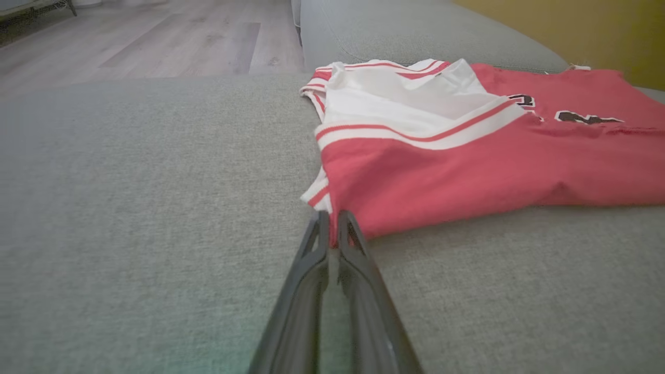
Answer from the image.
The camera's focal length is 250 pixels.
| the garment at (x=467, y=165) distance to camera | 0.136 metres |
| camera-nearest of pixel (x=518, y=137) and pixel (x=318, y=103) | Pixel (x=518, y=137) |
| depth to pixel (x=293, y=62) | 1.322 metres |
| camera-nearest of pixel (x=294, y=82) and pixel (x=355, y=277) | Pixel (x=355, y=277) |
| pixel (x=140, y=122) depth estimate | 0.182 metres |
